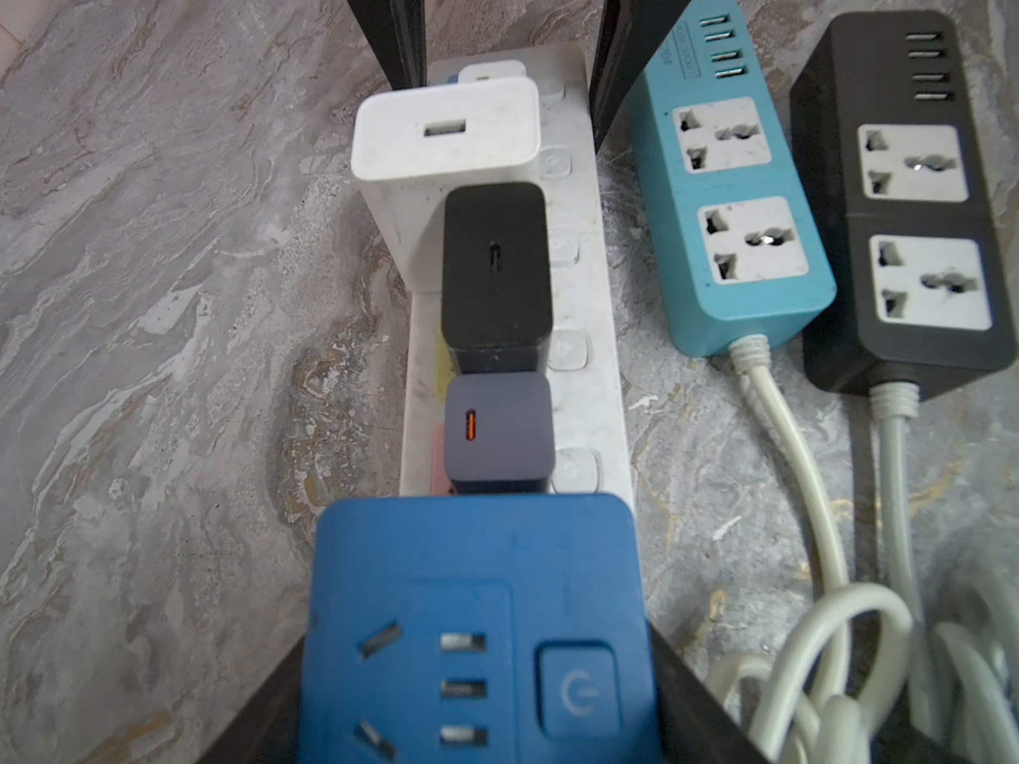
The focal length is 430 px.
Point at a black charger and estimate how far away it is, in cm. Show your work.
Location: (496, 319)
Opposite edges: (442, 279), (549, 276)
Span in the image = √((549 − 442)² + (279 − 276)²) = 107 px
Real span ≈ 2.9 cm
Distance from the camera = focal length × real span ÷ span in the image = 430 × 2.9 ÷ 107 = 11.7 cm
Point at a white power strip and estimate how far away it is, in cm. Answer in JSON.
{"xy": [585, 377], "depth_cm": 14.2}
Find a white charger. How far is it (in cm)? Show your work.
Location: (441, 139)
Opposite edges: (365, 199), (539, 173)
Span in the image = √((539 − 365)² + (199 − 173)²) = 176 px
Real span ≈ 5.5 cm
Distance from the camera = focal length × real span ÷ span in the image = 430 × 5.5 ÷ 176 = 13.4 cm
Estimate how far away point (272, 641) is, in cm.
17.6
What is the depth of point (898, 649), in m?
0.135
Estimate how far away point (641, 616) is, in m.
0.075
